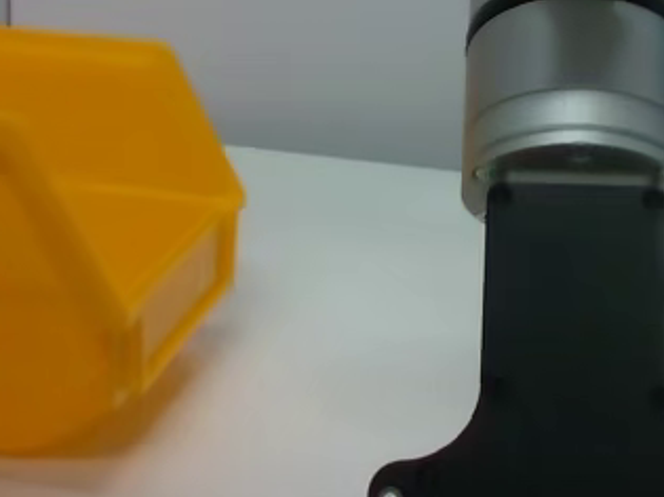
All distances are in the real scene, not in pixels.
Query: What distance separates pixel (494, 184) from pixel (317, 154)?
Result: 62.6 centimetres
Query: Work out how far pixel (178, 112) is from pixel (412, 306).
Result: 14.7 centimetres
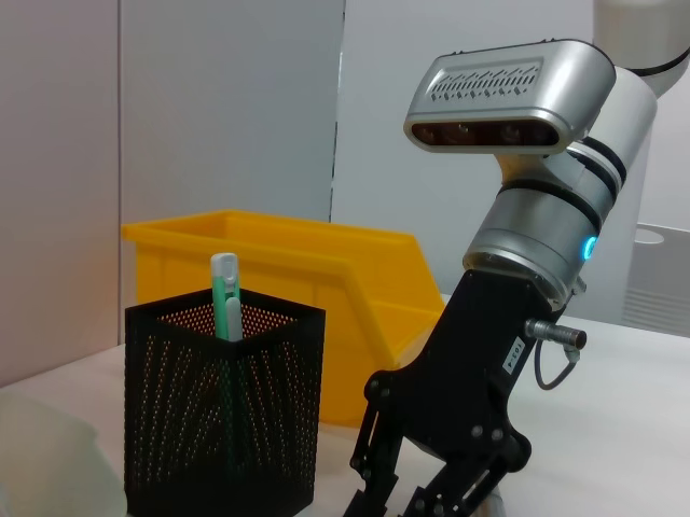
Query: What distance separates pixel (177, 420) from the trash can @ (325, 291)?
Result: 14.8 centimetres
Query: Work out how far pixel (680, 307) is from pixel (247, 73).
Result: 140.5 centimetres
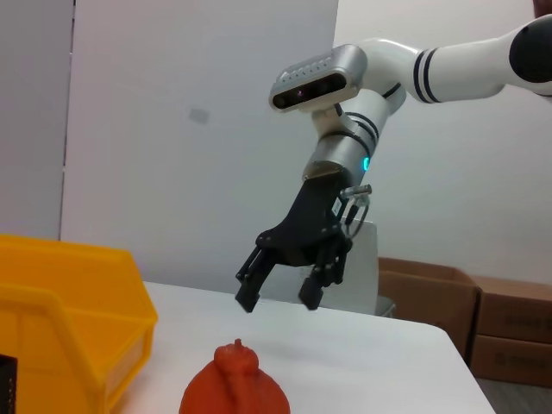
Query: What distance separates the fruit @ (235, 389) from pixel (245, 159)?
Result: 52.0 centimetres
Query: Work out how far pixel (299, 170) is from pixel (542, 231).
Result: 230.3 centimetres
